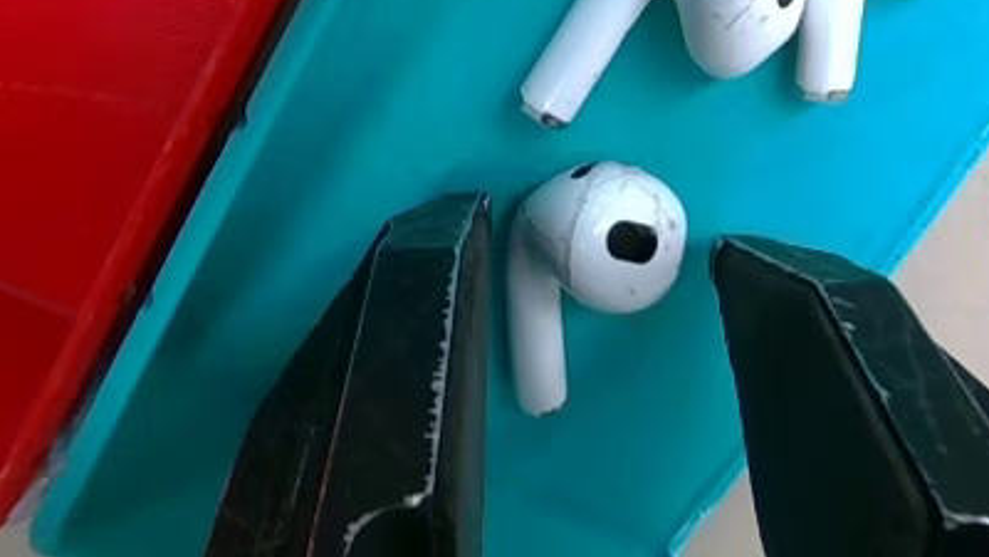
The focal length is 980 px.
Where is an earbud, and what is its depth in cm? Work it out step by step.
Pixel: (597, 236)
Edges: (515, 223), (613, 314)
Size in the image = √((613 - 515)² + (314 - 223)²) = 134 px
Physical size ≈ 1.3 cm
Distance from the camera = focal length · physical size / size in the image = 980 · 1.3 / 134 = 9.5 cm
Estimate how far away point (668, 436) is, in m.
0.112
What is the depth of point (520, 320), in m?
0.101
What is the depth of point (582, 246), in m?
0.092
